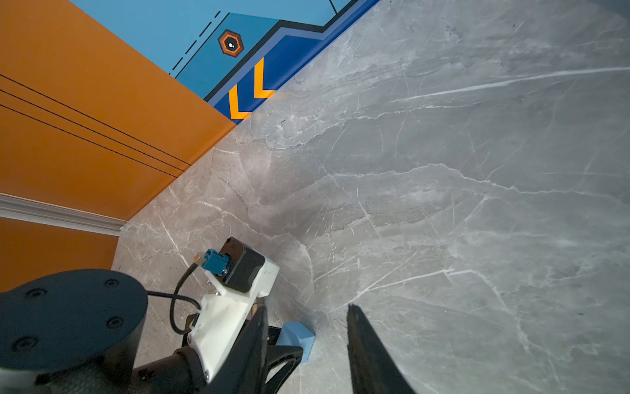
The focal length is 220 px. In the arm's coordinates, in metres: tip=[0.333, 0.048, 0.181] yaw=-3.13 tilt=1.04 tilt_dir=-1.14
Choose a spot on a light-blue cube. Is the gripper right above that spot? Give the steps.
Light-blue cube: at (296, 335)
Going straight down, the gripper lands at: (403, 307)
Offset right in the picture ≈ -0.111 m
Offset up in the picture ≈ -0.026 m
Picture right, in the arm's axes = (cos(yaw), sin(yaw)) = (cos(-3.13), sin(-3.13)) = (-1.000, -0.012)
Picture up, in the arm's axes = (-sin(yaw), cos(yaw)) = (0.012, -1.000)
Move = offset right · picture right + offset up · picture up = -0.111 · (-1.000, -0.012) + (-0.026) · (0.012, -1.000) = (0.111, 0.027) m
Goal = tip + move = (0.333, 0.048) + (0.111, 0.027) = (0.444, 0.075) m
Length of the move = √(0.111² + 0.027²) = 0.114 m
Lined up (within 0.02 m)? 0.114 ≥ 0.02, so no
